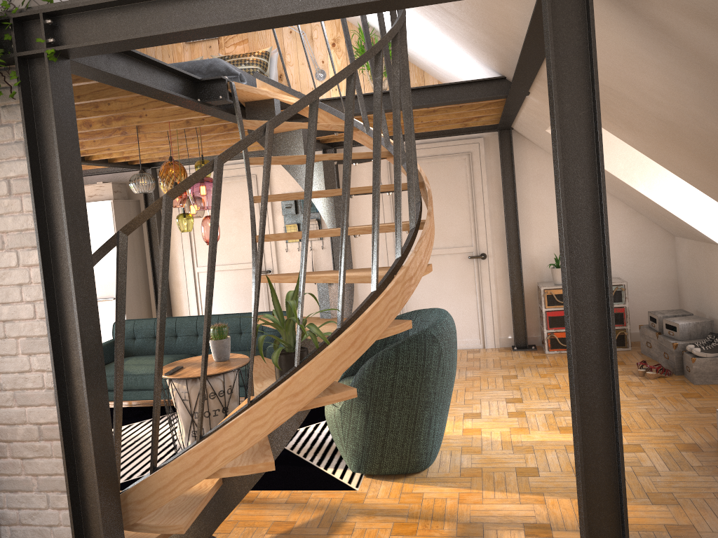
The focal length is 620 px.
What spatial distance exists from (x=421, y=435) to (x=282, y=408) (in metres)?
1.44

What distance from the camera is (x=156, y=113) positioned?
13.9 ft

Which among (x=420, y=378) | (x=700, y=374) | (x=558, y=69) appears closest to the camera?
(x=558, y=69)

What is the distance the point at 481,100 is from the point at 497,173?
2335mm

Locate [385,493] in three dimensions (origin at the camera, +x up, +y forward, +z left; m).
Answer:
(-1.46, 3.62, -0.16)

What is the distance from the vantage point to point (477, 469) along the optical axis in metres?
3.83

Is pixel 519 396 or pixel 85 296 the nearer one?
pixel 85 296

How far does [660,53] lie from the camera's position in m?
2.26

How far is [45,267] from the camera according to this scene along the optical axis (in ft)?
7.78

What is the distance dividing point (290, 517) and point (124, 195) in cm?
500

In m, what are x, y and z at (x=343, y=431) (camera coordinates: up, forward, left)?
(-1.16, 3.82, 0.09)

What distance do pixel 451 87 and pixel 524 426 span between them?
8.19 ft

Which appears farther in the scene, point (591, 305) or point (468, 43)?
point (468, 43)

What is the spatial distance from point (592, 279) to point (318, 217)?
206 inches

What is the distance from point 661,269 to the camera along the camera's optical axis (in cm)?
647

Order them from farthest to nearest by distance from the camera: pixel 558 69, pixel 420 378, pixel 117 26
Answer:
pixel 420 378, pixel 117 26, pixel 558 69

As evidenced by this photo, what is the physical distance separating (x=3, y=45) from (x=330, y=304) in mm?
1839

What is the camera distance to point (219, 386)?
438 cm

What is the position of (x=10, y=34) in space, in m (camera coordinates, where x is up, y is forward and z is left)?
(0.79, 2.36, 1.32)

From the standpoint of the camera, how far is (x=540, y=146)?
6.53 meters

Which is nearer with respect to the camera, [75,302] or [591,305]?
[591,305]

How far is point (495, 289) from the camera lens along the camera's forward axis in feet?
22.3

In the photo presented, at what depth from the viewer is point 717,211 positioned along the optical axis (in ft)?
17.0
